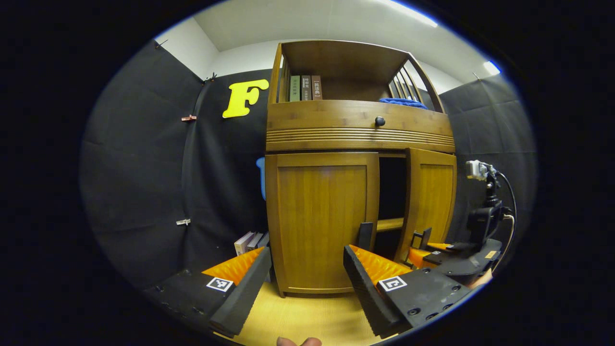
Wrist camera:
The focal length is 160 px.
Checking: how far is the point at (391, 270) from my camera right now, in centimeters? It's 7.7 centimeters away.
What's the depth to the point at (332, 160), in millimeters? Looks like 359 millimeters.
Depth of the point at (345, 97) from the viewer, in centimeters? It's roughly 72.5 centimeters from the lens.
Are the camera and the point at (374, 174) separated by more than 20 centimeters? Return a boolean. True
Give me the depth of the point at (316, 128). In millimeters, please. Its depth is about 361 millimeters.
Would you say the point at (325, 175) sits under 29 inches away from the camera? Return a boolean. True
